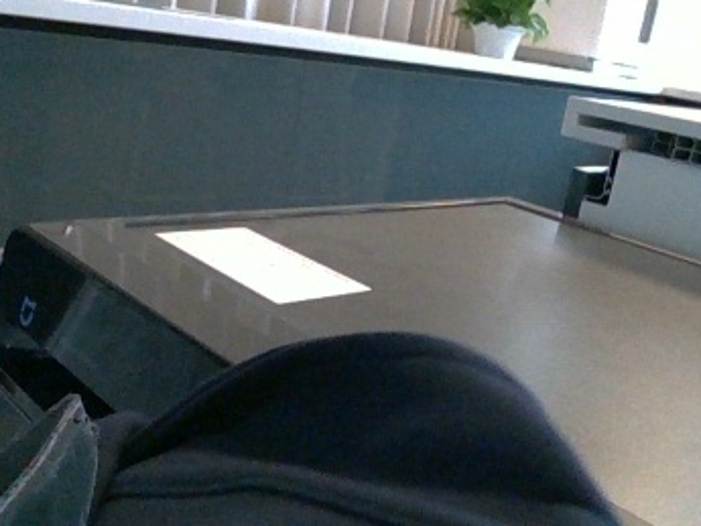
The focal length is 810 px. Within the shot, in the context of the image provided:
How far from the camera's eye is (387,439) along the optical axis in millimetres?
199

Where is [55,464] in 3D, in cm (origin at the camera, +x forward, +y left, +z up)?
(8.8, 3.2, -2.2)

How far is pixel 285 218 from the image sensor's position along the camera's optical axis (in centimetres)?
62.9

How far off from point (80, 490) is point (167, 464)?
0.109 meters

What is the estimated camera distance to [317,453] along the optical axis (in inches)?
7.93

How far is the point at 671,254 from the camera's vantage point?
31.12 inches

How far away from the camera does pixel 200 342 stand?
0.348 metres

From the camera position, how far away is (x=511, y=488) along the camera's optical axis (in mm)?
186

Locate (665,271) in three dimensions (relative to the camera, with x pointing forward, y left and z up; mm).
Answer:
(734, -285, -7)

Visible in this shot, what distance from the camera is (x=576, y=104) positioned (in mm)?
837

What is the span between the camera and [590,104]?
32.71 inches

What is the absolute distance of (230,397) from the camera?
0.212 m

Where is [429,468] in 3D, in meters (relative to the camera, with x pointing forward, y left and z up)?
(0.192, -0.019, -0.048)

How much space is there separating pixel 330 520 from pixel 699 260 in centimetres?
69.8
